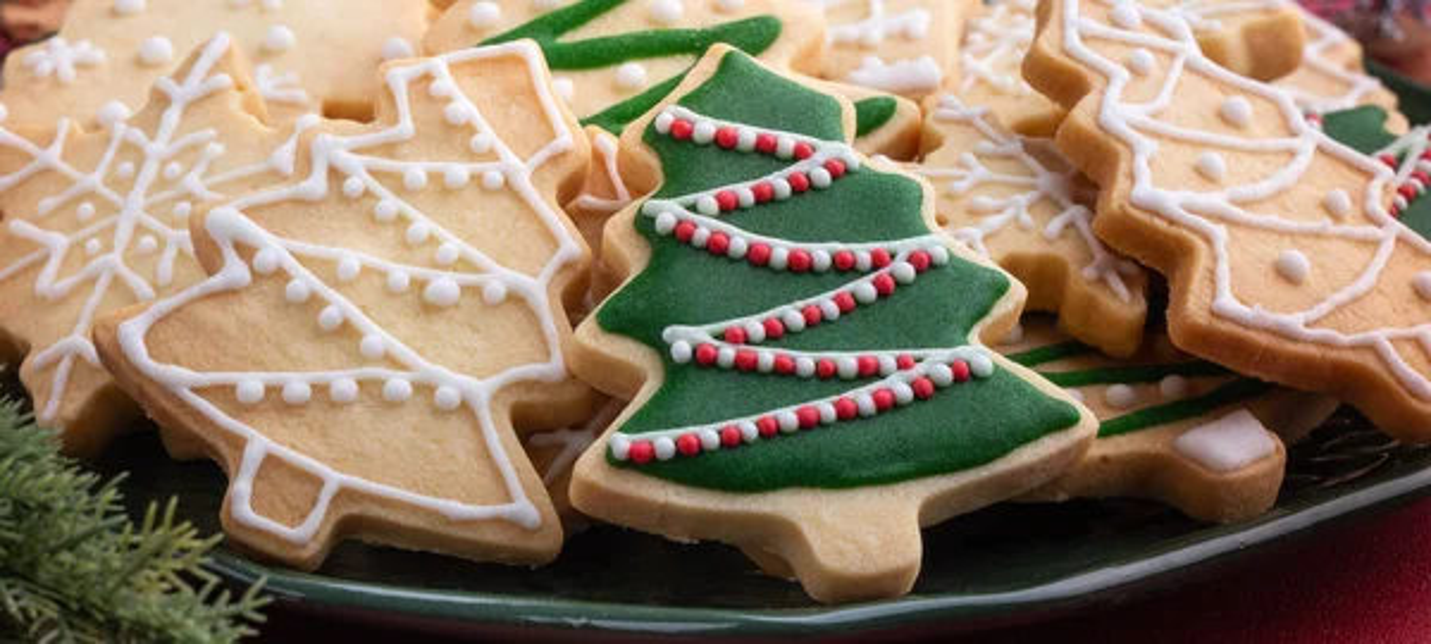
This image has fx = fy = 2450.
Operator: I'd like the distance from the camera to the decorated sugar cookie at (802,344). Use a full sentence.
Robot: Relative to the camera, the decorated sugar cookie at (802,344) sits at a depth of 41 centimeters.
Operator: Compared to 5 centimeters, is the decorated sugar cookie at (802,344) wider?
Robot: yep
